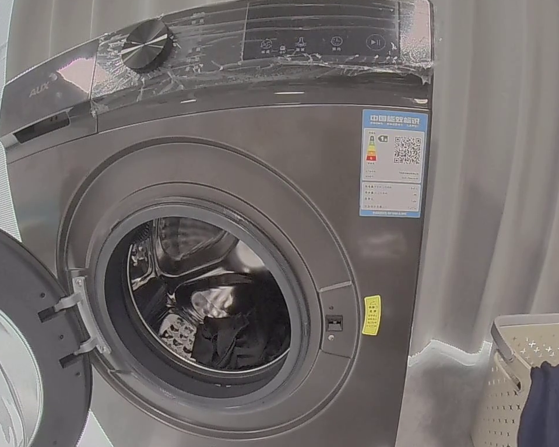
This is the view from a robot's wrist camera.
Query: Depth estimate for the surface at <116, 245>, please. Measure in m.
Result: Estimated at 0.406 metres.
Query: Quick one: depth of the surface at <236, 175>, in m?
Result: I'd say 0.352 metres.
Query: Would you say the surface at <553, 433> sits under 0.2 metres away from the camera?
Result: No.
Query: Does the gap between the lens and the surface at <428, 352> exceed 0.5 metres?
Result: Yes.
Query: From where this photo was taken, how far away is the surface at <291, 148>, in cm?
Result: 32.6 centimetres or so.
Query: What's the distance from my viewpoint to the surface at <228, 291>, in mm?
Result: About 729 millimetres.
